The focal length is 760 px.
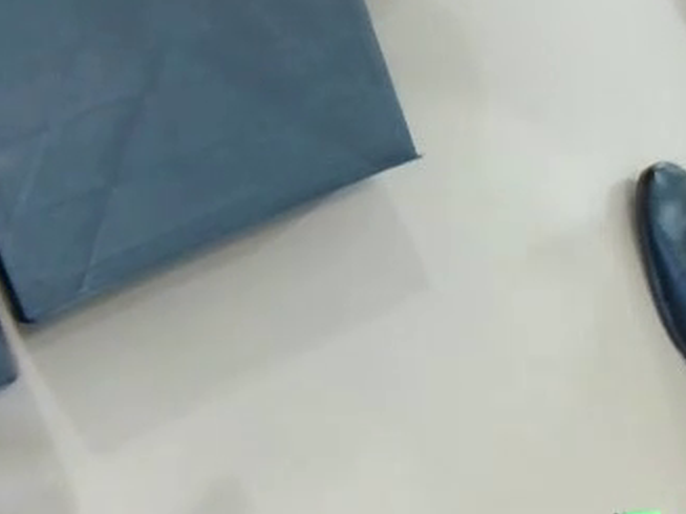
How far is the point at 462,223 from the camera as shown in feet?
1.546

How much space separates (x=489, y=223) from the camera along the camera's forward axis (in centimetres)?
47.9

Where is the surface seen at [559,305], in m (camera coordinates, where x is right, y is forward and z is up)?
(0.141, 0.483, -0.030)

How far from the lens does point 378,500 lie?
40.5 centimetres

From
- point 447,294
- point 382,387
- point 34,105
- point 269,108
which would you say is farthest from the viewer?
point 447,294

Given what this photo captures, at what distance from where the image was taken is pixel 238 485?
14.96 inches

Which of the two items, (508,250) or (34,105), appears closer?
(34,105)

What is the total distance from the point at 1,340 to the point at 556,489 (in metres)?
0.335

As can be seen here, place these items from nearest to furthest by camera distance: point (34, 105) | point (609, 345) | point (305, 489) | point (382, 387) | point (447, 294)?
point (34, 105)
point (305, 489)
point (382, 387)
point (447, 294)
point (609, 345)

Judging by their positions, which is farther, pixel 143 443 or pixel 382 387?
pixel 382 387

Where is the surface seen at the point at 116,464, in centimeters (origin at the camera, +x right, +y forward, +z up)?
(-11.5, 36.1, -10.2)

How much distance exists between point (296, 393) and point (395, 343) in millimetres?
66

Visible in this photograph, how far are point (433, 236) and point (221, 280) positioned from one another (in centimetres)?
13.4

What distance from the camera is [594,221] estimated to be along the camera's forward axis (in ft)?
1.686

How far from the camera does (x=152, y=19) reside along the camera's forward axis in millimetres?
338

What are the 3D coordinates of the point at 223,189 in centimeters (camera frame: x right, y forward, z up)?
(-5.6, 35.1, 3.2)

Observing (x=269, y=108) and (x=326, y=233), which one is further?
(x=326, y=233)

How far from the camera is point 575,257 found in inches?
19.63

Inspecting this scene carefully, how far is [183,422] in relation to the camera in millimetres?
379

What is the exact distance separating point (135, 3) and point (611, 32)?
0.398 metres

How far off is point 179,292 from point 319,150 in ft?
0.346

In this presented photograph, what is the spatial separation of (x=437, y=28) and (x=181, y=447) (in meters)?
0.321

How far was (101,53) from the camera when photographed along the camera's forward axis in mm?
327
